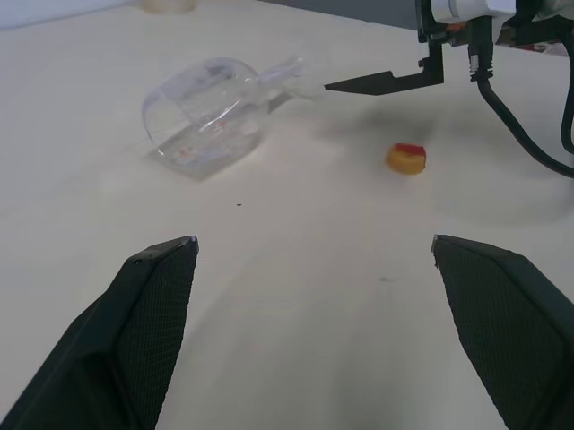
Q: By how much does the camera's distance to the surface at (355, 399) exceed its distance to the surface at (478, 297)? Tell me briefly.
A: Around 0.072 metres deeper.
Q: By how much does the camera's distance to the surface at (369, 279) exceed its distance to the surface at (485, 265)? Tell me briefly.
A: Around 0.124 metres deeper.
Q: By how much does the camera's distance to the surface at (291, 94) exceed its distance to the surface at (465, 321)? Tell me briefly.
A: Around 0.289 metres deeper.
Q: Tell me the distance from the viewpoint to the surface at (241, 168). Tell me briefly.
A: Depth: 0.287 metres.
